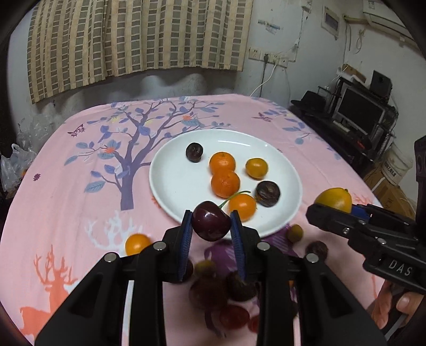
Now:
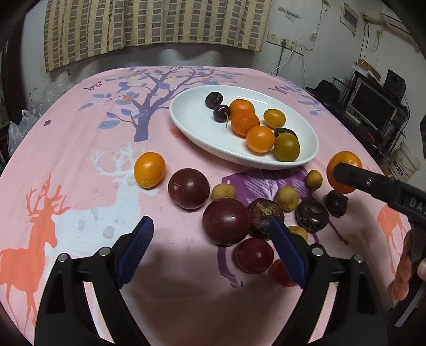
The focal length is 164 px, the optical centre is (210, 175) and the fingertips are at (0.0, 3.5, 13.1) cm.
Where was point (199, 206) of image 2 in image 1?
[185, 280]
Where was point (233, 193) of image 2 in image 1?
[215, 268]
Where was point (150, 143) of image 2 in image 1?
[136, 212]
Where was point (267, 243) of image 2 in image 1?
[244, 309]
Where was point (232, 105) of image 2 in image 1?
[212, 161]
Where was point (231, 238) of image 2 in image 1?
[214, 304]
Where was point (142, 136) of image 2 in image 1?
[127, 203]
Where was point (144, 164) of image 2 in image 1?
[134, 245]
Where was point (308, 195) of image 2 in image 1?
[288, 248]
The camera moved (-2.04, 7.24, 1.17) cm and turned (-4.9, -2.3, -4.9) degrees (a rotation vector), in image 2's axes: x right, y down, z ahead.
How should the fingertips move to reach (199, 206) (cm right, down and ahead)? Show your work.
Match in image 1: (185, 280)
Lens distortion: too large to triangulate
Depth by eye ≈ 16.3 cm
Right of the camera = (x − centre x) × depth / focal length = (199 − 210) × 16.3 / 164 = -1.1 cm
Down from the camera = (y − centre y) × depth / focal length = (206 − 175) × 16.3 / 164 = 3.1 cm
Offset = (right, down, depth) − fingertips = (-1.1, 3.1, 16.3) − (0.0, 3.5, 13.1) = (-1.1, -0.4, 3.2) cm
Would the fingertips close on that exact spot? no
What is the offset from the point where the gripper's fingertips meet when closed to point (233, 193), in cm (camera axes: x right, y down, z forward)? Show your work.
Match in image 1: (215, 268)
Lens distortion: too large to triangulate
Depth by eye ≈ 16.0 cm
Right of the camera = (x − centre x) × depth / focal length = (233 − 210) × 16.0 / 164 = 2.2 cm
Down from the camera = (y − centre y) × depth / focal length = (193 − 175) × 16.0 / 164 = 1.8 cm
Offset = (right, down, depth) − fingertips = (2.2, 1.8, 16.0) − (0.0, 3.5, 13.1) = (2.2, -1.7, 2.9) cm
Would the fingertips close on that exact spot? no
